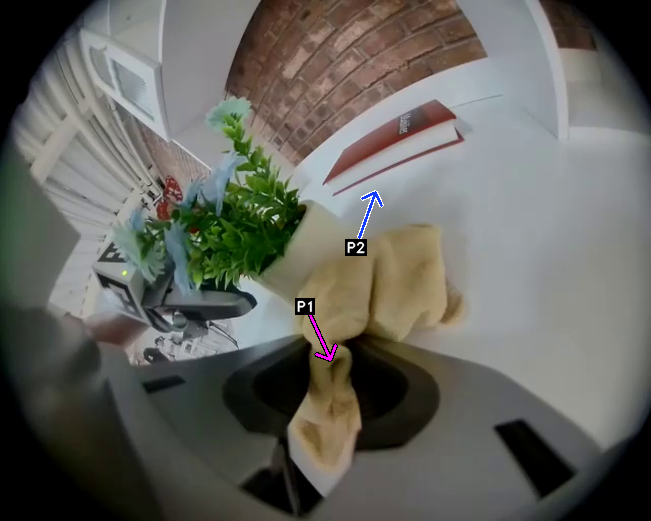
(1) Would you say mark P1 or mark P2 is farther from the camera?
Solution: mark P2
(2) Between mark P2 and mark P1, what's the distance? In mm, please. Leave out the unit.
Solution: 226
